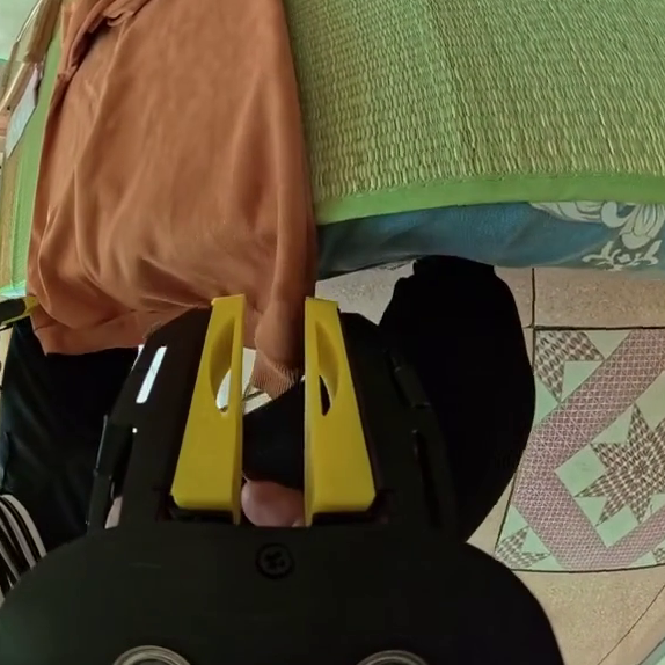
> Which one's nearer, the spot at x=197, y=207 or the spot at x=55, y=359? Return JSON.
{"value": "spot at x=197, y=207"}
> For the spot at x=257, y=189 and the spot at x=210, y=480, which is farther from the camera? Return JSON.
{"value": "spot at x=257, y=189"}
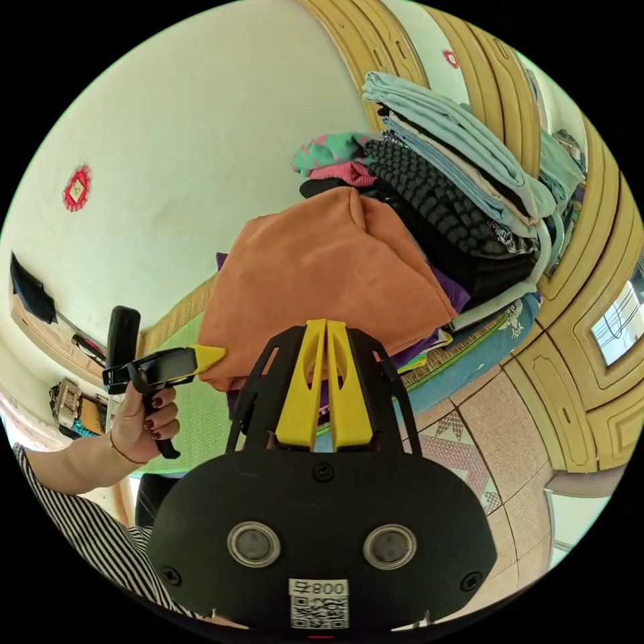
> Which one's nearer, the spot at x=457, y=252 or the spot at x=471, y=376? Return JSON.
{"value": "spot at x=457, y=252"}
> For the spot at x=443, y=411 and the spot at x=455, y=263, which is farther from the camera? Return JSON.
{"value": "spot at x=443, y=411"}
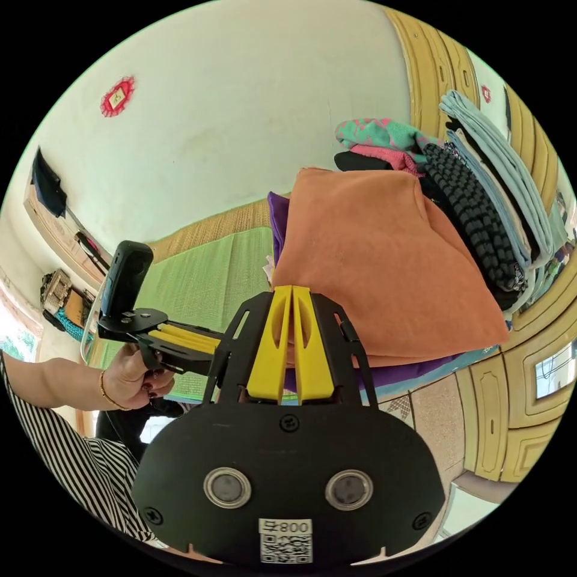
> Which one's nearer, the spot at x=210, y=208 or the spot at x=273, y=169? Return JSON.
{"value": "spot at x=273, y=169"}
> For the spot at x=308, y=372 and the spot at x=244, y=190, which is farther from the camera? Return JSON.
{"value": "spot at x=244, y=190"}
